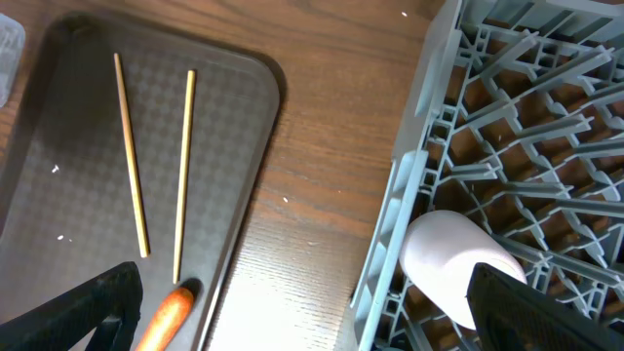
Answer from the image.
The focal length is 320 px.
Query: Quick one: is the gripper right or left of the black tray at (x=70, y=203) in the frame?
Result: right
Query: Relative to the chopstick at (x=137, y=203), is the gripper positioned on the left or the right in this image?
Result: right
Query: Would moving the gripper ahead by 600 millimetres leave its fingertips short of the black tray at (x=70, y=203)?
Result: no
